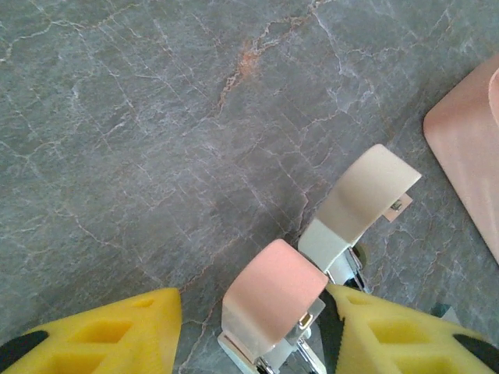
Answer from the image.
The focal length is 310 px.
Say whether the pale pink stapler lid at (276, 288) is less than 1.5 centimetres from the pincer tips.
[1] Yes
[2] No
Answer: 2
